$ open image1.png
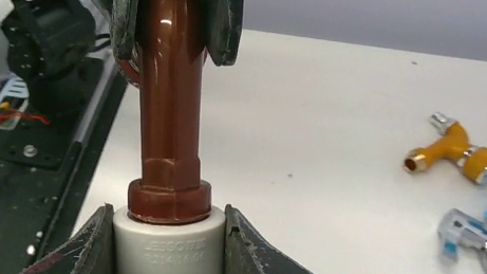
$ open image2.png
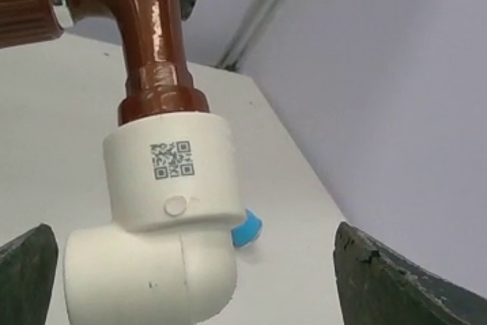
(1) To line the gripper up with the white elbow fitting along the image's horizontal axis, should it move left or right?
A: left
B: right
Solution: A
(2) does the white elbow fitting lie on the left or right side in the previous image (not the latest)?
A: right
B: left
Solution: B
